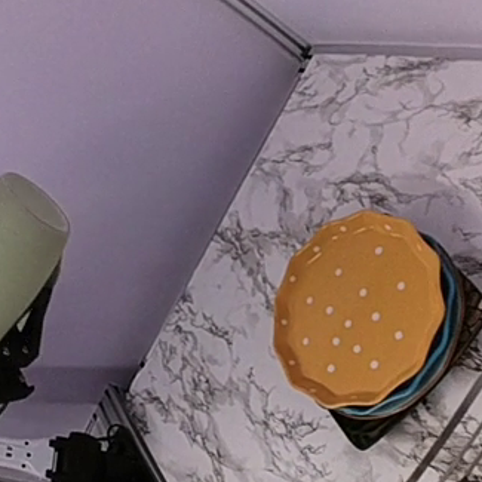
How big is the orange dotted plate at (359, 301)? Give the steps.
Actual span ~ 19.2 cm
Opposite edges: (317, 402), (397, 218)
Span in the image = sqrt((397 - 317)**2 + (402 - 218)**2) = 201 px
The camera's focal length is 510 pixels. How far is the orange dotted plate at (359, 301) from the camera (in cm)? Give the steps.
Depth = focal length * actual span / span in the image = 510 * 19.2 / 201 = 48.7 cm
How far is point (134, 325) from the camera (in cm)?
93.1
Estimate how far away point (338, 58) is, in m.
0.757
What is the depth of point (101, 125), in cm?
78.7
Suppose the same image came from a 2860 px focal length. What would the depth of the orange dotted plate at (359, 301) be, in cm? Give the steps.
Depth = focal length * actual span / span in the image = 2860 * 19.2 / 201 = 273.2 cm
